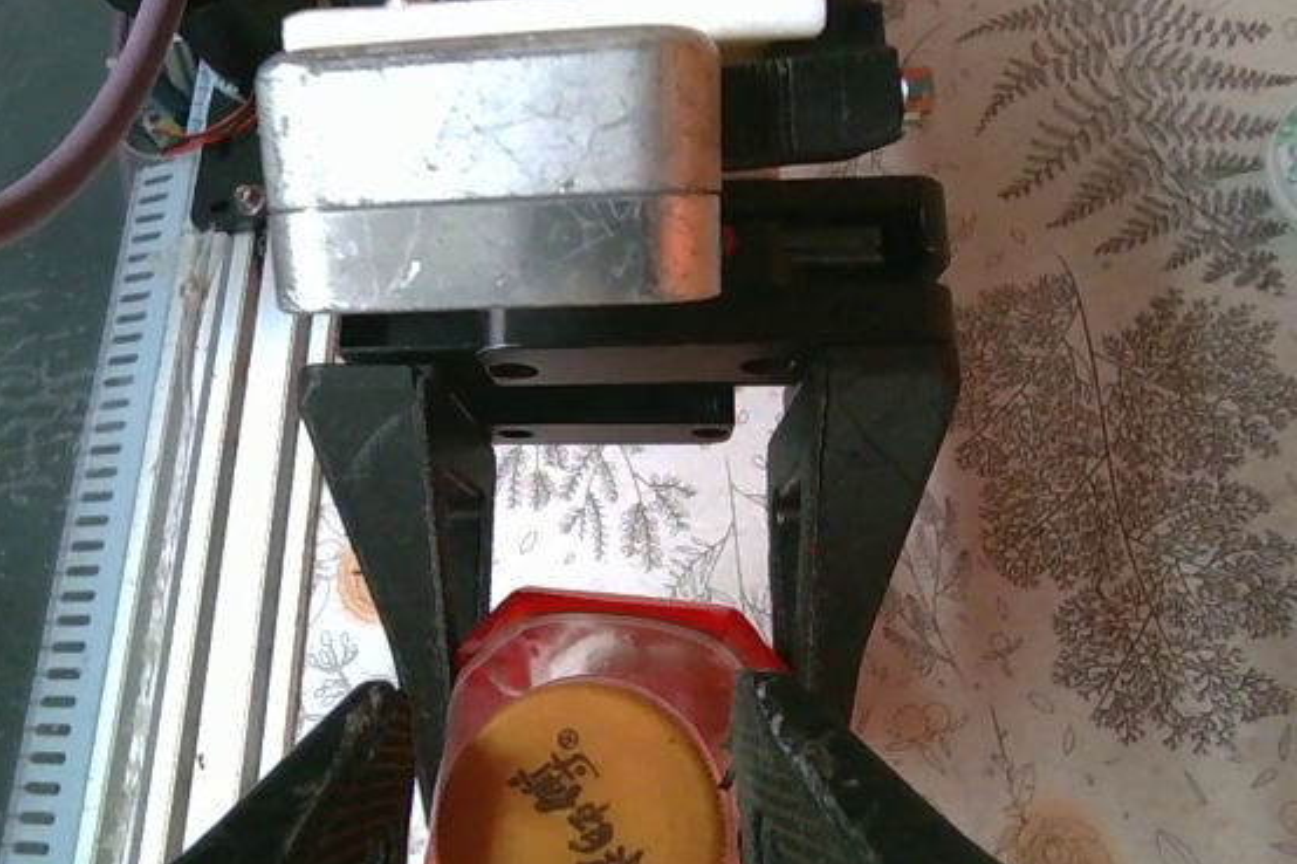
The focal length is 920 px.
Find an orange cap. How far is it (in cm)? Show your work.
Pixel: (581, 813)
Edge pixels: (434, 823), (724, 823)
Size in the image = 724 - 434 = 290 px
Actual size ≈ 2.9 cm
Depth = focal length * actual size / size in the image = 920 * 2.9 / 290 = 9.2 cm
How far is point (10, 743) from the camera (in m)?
0.381
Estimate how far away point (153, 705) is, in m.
0.365
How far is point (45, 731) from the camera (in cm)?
37.7
